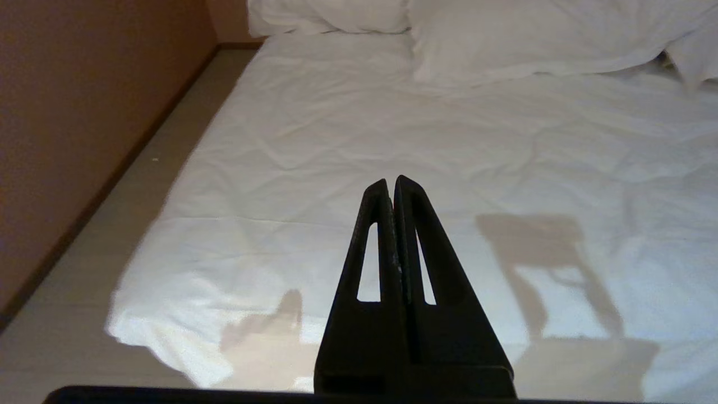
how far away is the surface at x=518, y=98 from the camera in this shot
about 83.4 centimetres

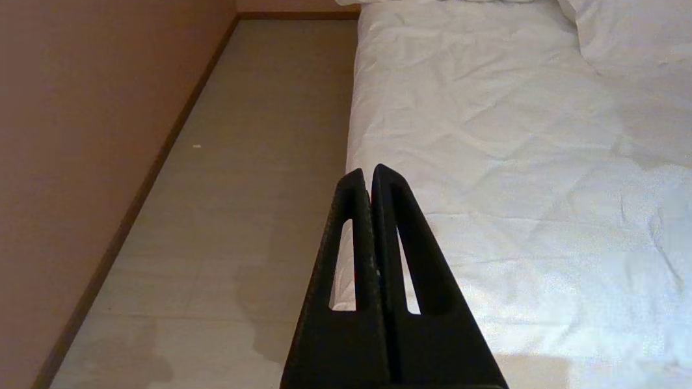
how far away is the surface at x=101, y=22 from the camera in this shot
about 113.3 centimetres

